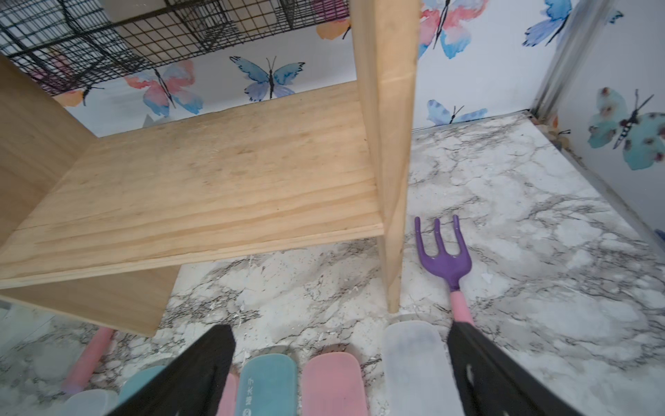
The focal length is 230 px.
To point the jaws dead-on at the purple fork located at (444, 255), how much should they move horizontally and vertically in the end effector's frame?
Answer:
6 in to the right and 5 in down
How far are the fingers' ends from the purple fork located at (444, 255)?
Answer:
12 in
